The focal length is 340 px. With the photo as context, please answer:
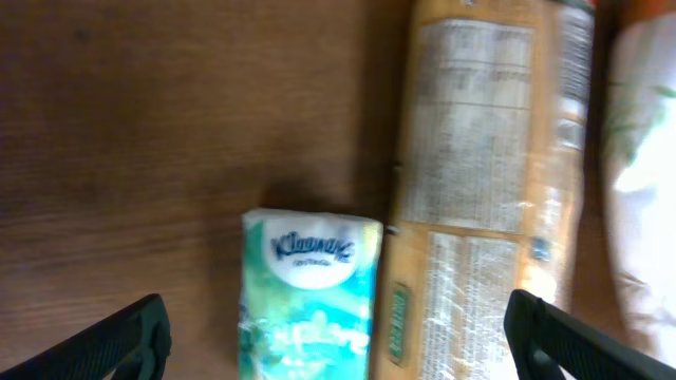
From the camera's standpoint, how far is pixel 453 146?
133mm

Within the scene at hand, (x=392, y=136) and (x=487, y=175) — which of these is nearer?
(x=487, y=175)

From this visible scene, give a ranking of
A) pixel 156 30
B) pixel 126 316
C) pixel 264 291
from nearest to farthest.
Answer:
pixel 126 316
pixel 264 291
pixel 156 30

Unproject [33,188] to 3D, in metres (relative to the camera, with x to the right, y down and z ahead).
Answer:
(-0.124, -0.001, 0.137)

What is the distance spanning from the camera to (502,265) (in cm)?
13.0

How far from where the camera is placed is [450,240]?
13.2 centimetres

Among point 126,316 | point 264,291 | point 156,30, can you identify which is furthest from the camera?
point 156,30

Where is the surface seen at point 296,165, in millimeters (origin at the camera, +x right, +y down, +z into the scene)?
(-20, -12, 156)

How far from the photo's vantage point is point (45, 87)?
0.449ft

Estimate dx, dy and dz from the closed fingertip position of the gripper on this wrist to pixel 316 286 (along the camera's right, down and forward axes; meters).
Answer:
(-0.007, 0.000, 0.026)

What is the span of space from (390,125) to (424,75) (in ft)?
0.101

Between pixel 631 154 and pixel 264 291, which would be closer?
pixel 264 291

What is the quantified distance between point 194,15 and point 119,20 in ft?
0.098

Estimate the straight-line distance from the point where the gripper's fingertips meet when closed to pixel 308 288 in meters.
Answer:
0.028

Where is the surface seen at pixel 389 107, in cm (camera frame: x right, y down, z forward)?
(2.3, -4.0, 16.3)

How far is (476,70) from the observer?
0.133m

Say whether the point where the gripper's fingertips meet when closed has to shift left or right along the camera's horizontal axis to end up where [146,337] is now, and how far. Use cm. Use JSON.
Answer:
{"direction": "left", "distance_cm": 4.7}

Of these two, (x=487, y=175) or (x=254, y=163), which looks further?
(x=254, y=163)

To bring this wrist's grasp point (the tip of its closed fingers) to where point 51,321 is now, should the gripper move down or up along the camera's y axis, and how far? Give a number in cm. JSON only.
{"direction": "down", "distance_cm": 2.0}

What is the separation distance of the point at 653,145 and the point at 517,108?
0.257 ft

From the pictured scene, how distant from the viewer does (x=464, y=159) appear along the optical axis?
132 millimetres

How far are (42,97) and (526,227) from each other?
19.9cm

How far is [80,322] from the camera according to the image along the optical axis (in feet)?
0.464

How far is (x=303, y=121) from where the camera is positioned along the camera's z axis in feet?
0.512

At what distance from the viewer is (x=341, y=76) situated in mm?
159

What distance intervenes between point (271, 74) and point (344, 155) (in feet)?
0.160

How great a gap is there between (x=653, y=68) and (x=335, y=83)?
0.143 metres
